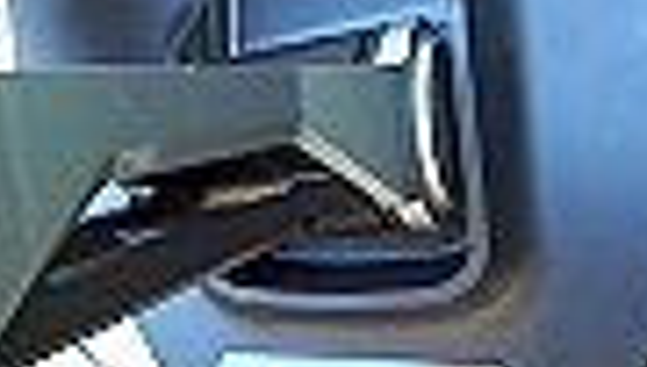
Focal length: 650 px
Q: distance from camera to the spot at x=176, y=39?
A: 520 millimeters
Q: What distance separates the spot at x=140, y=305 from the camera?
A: 200 millimeters
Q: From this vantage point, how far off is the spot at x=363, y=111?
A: 319 millimeters
